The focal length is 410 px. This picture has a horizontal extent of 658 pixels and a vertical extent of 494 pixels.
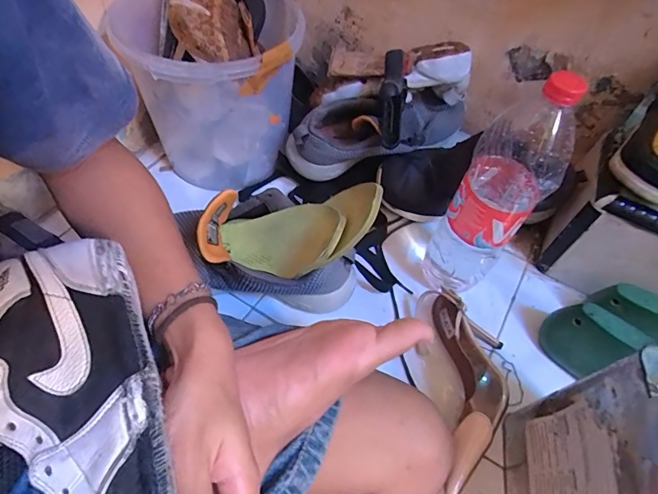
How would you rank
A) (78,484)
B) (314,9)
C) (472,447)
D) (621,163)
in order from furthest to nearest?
(314,9) → (621,163) → (472,447) → (78,484)

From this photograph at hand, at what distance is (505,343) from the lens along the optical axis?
0.550 metres

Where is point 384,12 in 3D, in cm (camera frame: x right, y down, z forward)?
(8.7, -36.9, 64.6)

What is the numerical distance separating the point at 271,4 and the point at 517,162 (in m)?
0.407

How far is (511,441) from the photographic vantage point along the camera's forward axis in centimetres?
46.7

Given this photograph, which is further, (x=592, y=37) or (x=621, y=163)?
(x=592, y=37)

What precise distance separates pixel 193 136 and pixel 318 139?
18.9 cm

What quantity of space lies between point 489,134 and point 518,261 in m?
0.276

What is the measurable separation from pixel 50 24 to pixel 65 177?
0.446 feet

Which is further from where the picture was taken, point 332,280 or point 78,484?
point 332,280

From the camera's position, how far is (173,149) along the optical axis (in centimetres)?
62.8

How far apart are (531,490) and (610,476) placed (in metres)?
0.120

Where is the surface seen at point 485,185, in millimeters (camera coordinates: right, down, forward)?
(193, -76, 504)

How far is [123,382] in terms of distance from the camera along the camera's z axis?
220mm

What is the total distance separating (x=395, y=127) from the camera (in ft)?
1.843

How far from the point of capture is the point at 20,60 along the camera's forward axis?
0.252 meters

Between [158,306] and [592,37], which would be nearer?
[158,306]

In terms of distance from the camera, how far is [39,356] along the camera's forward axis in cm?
23.1

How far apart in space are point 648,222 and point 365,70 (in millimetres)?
421

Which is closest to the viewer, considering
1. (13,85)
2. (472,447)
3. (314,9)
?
(13,85)

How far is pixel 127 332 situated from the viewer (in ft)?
0.794

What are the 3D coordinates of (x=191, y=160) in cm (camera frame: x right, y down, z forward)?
(-21.2, -13.3, 63.2)

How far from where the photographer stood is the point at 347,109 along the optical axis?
61.4cm
